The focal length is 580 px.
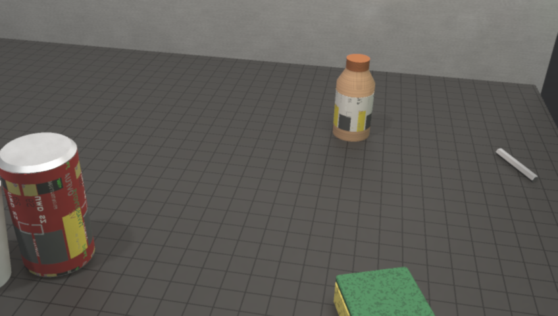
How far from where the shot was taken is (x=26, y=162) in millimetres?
481

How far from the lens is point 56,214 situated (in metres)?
0.503

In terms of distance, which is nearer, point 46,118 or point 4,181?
point 4,181

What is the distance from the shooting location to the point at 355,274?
1.659ft

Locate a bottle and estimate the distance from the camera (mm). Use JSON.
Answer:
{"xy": [354, 100], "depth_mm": 744}

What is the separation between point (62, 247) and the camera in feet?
1.709

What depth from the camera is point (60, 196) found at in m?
0.498

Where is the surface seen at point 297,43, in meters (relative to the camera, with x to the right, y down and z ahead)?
(0.031, -0.195, 0.990)

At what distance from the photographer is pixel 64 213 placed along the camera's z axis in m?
0.507

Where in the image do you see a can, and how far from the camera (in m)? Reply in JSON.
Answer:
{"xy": [47, 203], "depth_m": 0.494}

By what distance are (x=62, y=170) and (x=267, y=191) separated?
0.815ft

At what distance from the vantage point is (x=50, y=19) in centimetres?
104.9

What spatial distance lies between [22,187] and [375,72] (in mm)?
652

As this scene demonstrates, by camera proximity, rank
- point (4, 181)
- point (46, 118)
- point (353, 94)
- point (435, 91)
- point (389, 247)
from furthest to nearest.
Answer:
1. point (435, 91)
2. point (46, 118)
3. point (353, 94)
4. point (389, 247)
5. point (4, 181)

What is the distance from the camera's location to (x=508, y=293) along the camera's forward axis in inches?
21.07

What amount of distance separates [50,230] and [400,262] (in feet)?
1.074

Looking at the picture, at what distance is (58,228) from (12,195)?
0.047 metres

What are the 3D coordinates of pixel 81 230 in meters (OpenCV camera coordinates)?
(-0.181, 0.067, 0.531)

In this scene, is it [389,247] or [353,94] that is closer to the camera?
[389,247]
